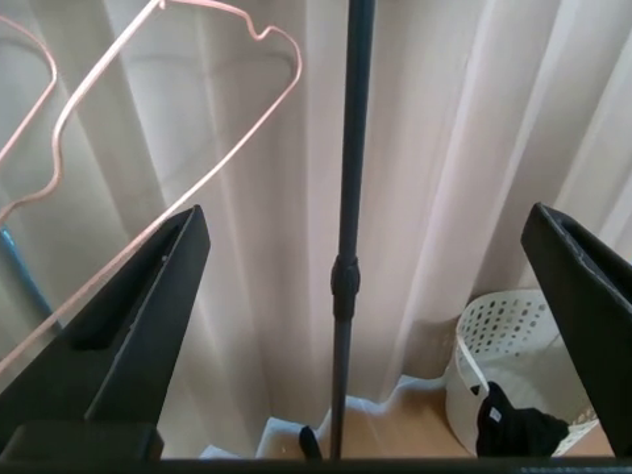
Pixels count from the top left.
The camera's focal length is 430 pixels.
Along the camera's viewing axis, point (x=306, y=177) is 623 millimetres out.
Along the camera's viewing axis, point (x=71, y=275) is 608 millimetres out.
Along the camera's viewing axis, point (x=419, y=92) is 632 millimetres out.
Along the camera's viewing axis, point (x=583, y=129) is 801 millimetres out.
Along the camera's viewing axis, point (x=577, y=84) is 715 millimetres out.
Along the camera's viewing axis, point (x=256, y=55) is 512 millimetres out.
